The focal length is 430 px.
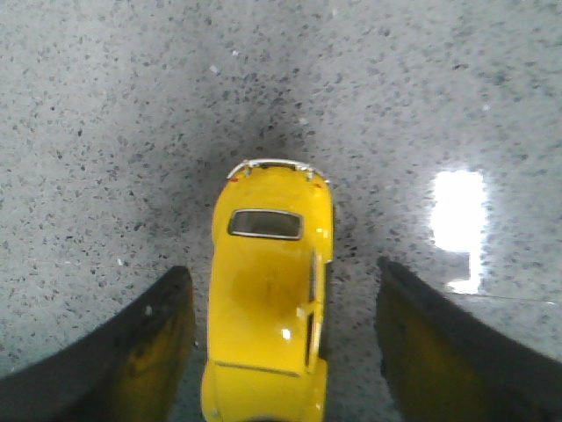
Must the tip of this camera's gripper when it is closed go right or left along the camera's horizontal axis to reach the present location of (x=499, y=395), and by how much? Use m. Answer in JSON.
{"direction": "right", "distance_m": 0.029}

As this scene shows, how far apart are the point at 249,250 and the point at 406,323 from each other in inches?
2.10

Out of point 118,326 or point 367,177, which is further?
point 367,177

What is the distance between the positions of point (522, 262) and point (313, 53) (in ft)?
0.377

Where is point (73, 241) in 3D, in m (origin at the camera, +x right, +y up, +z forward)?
(-0.092, -0.021, 0.193)

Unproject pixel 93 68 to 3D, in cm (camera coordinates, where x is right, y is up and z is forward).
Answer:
(-8.2, 5.4, 19.0)

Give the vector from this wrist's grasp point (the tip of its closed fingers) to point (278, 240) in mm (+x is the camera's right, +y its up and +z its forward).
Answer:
(0, 19, 14)

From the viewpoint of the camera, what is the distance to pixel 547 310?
165 millimetres

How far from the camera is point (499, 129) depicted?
0.548ft

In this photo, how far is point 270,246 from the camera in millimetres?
130

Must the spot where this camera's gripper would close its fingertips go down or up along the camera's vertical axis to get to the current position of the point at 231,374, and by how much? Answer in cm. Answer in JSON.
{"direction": "down", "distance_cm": 2.1}

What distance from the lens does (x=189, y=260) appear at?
0.185 meters

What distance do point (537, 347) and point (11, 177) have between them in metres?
0.230

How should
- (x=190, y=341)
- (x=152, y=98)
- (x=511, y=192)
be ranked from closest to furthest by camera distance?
(x=190, y=341) → (x=511, y=192) → (x=152, y=98)

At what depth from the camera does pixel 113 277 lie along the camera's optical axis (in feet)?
0.626

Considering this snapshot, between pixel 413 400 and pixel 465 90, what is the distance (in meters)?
0.122

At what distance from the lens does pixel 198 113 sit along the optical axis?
18.4cm

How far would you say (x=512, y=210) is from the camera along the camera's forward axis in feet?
0.546

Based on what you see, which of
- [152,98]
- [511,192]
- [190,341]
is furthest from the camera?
[152,98]

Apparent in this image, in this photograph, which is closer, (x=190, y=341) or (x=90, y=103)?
(x=190, y=341)

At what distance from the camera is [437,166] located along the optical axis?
0.170 m

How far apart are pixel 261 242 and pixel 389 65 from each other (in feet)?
0.301

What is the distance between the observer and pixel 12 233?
0.197 m

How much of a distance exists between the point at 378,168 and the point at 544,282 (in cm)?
7.5

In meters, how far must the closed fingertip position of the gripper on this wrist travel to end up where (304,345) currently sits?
0.018

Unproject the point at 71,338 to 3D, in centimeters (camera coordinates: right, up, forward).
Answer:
(-9.3, -6.4, 19.4)

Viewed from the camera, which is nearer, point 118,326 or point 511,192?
point 118,326
